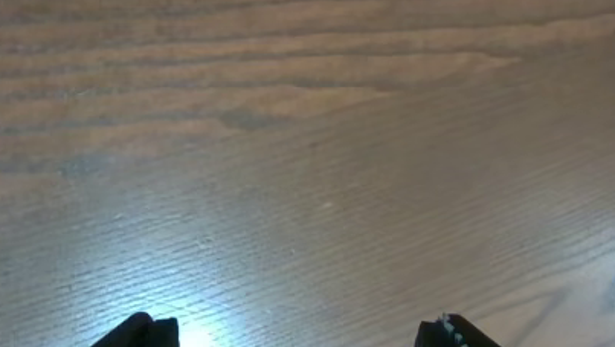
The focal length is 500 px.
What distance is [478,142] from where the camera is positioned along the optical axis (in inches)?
12.87

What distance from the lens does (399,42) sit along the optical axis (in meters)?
0.29

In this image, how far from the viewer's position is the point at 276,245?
0.28 metres

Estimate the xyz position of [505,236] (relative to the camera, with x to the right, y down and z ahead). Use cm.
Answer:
(13.9, 4.4, 34.9)

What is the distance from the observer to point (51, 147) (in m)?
0.22

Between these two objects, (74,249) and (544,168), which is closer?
(74,249)

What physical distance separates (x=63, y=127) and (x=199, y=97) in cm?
6.4

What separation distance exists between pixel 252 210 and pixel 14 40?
0.450ft

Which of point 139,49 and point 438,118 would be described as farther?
point 438,118

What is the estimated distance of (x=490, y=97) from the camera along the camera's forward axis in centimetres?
32.6

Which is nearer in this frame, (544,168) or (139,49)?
(139,49)

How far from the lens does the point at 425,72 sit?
0.30 meters

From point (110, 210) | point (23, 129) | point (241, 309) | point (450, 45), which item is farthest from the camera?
point (450, 45)

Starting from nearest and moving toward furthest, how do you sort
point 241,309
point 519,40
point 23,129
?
point 23,129
point 241,309
point 519,40

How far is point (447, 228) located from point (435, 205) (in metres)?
0.02

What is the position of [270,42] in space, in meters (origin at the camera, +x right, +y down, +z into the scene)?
(-0.019, -0.069, 0.259)

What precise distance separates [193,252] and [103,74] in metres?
0.10

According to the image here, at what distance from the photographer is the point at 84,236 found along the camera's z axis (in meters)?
0.23

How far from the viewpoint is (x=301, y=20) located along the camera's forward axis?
10.40 inches

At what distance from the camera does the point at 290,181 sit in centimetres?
27.5

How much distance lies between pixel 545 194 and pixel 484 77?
10.3 cm

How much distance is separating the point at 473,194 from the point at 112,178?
0.23 meters

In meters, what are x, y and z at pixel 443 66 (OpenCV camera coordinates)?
(0.084, -0.066, 0.307)
